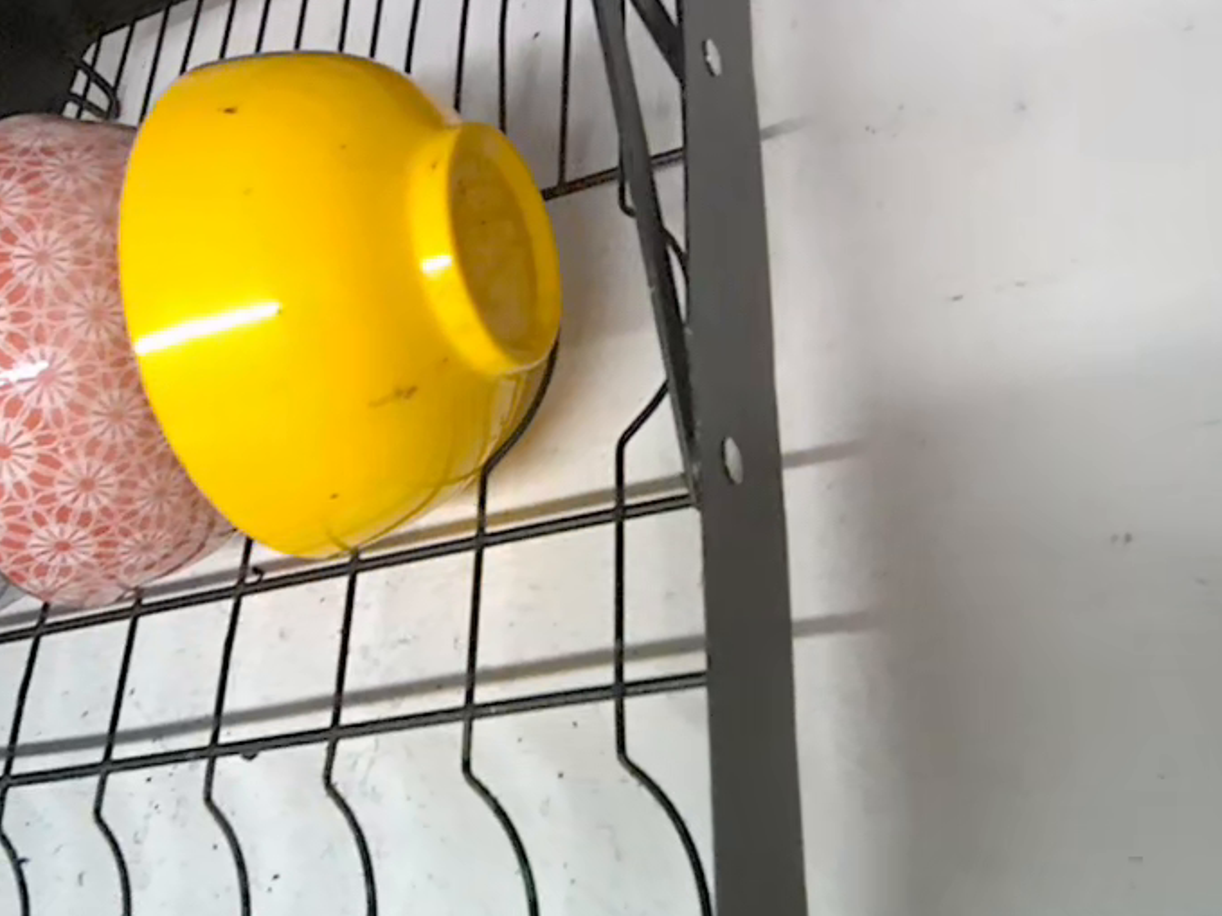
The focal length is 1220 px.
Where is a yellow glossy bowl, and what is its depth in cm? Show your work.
Pixel: (337, 252)
Endpoints: (286, 55), (399, 523)
Size in the image = sqrt((399 - 286)^2 + (523 - 55)^2) = 481 px
True size: about 9.6 cm
Distance from the camera = focal length * true size / size in the image = 1220 * 9.6 / 481 = 24.3 cm
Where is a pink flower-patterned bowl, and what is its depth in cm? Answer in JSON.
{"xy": [62, 477], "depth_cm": 26.0}
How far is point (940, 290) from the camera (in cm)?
27.9
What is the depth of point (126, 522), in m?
0.27
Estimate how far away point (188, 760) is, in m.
0.29
